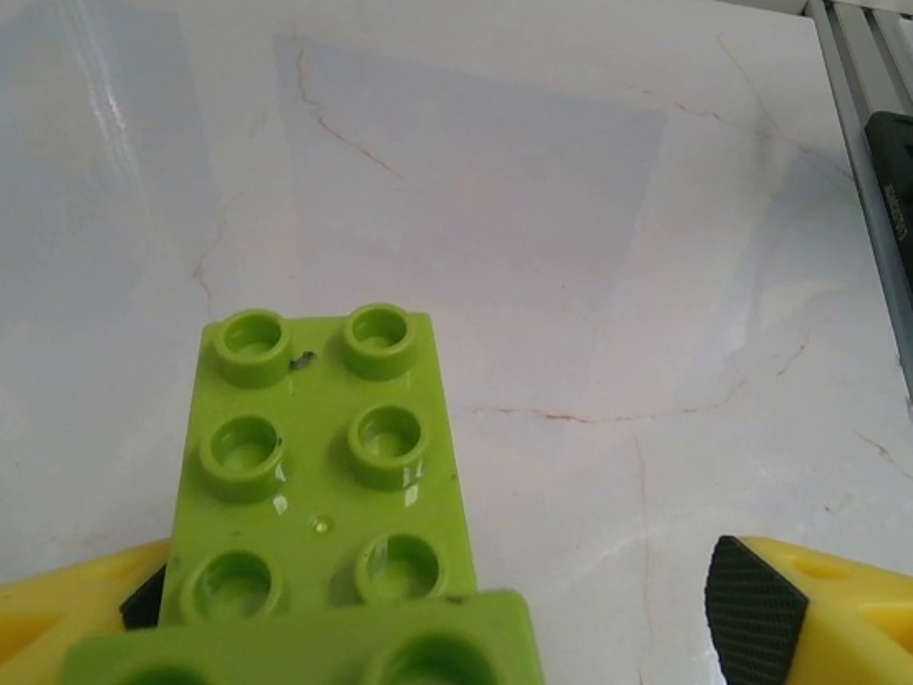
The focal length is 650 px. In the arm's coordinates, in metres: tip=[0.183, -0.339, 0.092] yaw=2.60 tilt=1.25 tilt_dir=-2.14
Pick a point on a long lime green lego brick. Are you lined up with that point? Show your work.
Long lime green lego brick: at (318, 456)
Going straight down, the gripper lands at: (465, 570)
Error right in the picture ~ -0.020 m
Error up in the picture ~ 0.003 m
Picture right, in the arm's axes = (cos(yaw), sin(yaw)) = (cos(2.60), sin(2.60)) = (-0.857, 0.516)
Picture up, in the arm's axes = (-sin(yaw), cos(yaw)) = (-0.516, -0.857)
Move = error right * picture right + error up * picture up = -0.020 * (-0.857, 0.516) + 0.003 * (-0.516, -0.857) = (0.016, -0.013) m
Target = tip + move = (0.183, -0.339) + (0.016, -0.013) = (0.199, -0.352) m
Distance to move = sqrt(0.016**2 + (-0.013)**2) = 0.021 m
Lined up (within 0.02 m)? 0.021 >= 0.02, so no
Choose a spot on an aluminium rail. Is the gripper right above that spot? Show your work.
Aluminium rail: at (890, 262)
Going straight down, the gripper lands at: (465, 570)
Error right in the picture ~ 0.196 m
Error up in the picture ~ 0.184 m
Picture right, in the arm's axes = (cos(yaw), sin(yaw)) = (cos(2.60), sin(2.60)) = (-0.857, 0.516)
Picture up, in the arm's axes = (-sin(yaw), cos(yaw)) = (-0.516, -0.857)
Move = error right * picture right + error up * picture up = 0.196 * (-0.857, 0.516) + 0.184 * (-0.516, -0.857) = (-0.263, -0.057) m
Target = tip + move = (0.183, -0.339) + (-0.263, -0.057) = (-0.080, -0.396) m
Distance to move = sqrt((-0.263)**2 + (-0.057)**2) = 0.269 m
Lined up (within 0.02 m)? 0.269 >= 0.02, so no
